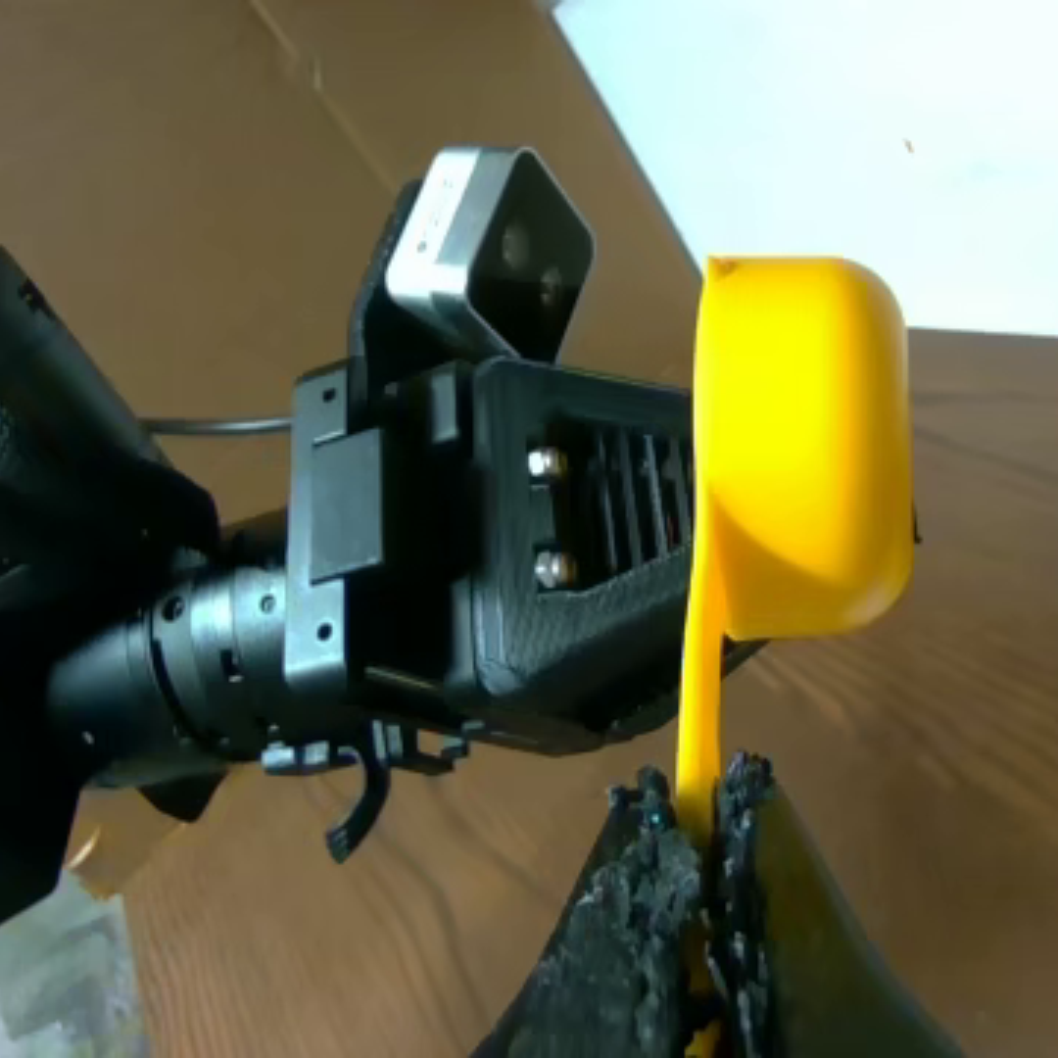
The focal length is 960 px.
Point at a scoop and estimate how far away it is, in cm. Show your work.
Position in the image: (800, 362)
Endpoints: (694, 548), (909, 559)
Span in pixels = √((909 - 694)² + (559 - 548)²) = 215 px
Actual span ≈ 2.7 cm
Distance from the camera = focal length · actual span / span in pixels = 960 · 2.7 / 215 = 12.1 cm
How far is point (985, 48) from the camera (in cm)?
58.7
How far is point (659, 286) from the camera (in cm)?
100.2
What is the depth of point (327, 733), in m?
0.200
